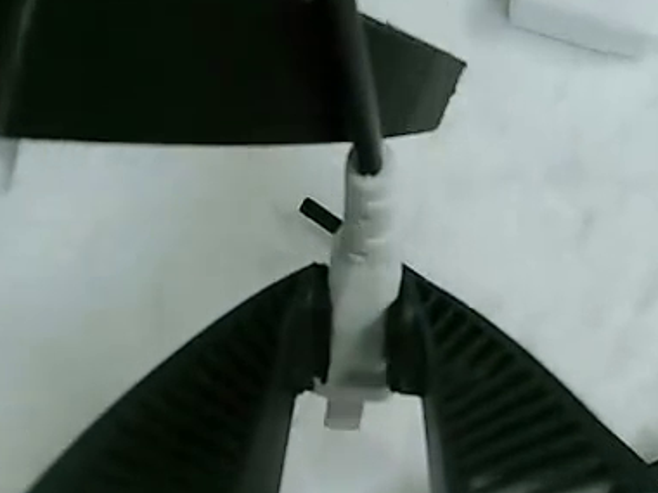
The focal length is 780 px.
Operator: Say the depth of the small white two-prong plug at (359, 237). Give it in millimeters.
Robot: 126mm.
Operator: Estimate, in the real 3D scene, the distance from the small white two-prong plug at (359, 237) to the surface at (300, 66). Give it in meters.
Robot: 0.035m.
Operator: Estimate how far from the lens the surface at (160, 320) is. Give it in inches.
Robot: 9.8in.
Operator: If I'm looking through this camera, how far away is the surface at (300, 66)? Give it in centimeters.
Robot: 10.0cm.
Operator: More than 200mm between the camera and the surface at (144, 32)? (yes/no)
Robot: No.
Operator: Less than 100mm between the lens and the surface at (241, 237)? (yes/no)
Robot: No.
